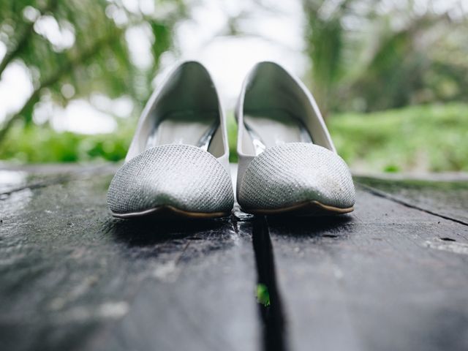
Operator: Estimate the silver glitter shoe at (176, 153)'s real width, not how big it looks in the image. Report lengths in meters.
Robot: 0.068 m
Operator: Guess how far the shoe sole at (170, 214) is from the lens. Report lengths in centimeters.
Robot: 30.8 cm
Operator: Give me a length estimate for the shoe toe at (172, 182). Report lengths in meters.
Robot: 0.078 m
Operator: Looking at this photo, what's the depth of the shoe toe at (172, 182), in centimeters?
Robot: 30.8 cm
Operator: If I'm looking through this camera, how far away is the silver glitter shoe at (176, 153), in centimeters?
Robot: 33.9 cm
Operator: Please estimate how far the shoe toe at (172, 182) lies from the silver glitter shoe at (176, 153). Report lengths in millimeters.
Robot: 36 mm
